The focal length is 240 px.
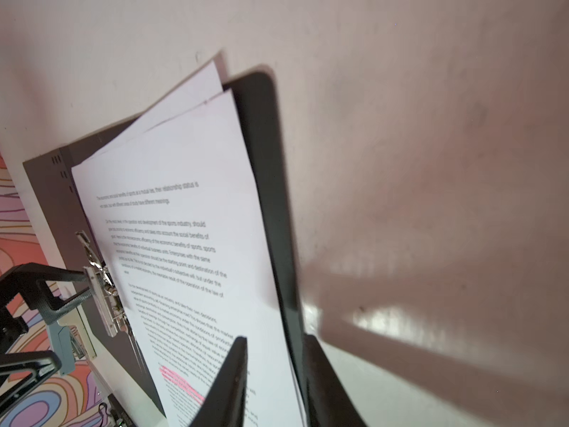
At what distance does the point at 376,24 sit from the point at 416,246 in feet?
0.175

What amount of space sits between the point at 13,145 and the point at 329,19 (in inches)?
21.58

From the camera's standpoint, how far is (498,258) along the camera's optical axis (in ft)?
0.193

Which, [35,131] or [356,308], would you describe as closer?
[356,308]

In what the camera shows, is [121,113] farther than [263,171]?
Yes

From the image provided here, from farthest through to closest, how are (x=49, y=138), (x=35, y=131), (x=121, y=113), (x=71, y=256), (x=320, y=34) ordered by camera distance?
(x=71, y=256) > (x=35, y=131) > (x=49, y=138) > (x=121, y=113) > (x=320, y=34)

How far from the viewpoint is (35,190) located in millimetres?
361

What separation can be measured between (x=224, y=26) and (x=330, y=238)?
0.247 feet

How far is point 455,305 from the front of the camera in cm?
6.7

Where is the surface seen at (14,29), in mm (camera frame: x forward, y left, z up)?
(196, 235, 150)

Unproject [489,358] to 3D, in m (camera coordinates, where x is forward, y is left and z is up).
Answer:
(0.067, -0.054, -0.036)

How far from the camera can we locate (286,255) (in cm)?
9.7

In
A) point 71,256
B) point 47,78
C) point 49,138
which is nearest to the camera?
point 47,78

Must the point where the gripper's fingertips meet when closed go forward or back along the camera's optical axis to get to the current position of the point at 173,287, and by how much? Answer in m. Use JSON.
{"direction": "forward", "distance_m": 0.071}

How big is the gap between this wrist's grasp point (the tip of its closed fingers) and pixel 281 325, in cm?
1.8

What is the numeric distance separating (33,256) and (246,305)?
2.547ft

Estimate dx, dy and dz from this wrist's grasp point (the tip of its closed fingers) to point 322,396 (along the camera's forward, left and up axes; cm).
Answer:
(-3.0, -1.6, 0.4)

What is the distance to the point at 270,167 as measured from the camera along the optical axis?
0.087 m

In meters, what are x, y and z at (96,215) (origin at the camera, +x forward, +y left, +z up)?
(0.217, 0.177, -0.002)

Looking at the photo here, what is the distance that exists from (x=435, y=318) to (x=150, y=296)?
0.672 ft

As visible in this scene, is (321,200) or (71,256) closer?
(321,200)

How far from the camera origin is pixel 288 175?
84 millimetres

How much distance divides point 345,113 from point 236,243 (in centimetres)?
7.1

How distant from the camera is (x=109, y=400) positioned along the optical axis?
0.556 meters

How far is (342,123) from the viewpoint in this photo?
0.068 metres

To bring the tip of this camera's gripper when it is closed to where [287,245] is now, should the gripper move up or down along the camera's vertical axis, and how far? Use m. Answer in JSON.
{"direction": "up", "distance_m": 0.038}

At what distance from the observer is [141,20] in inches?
3.92
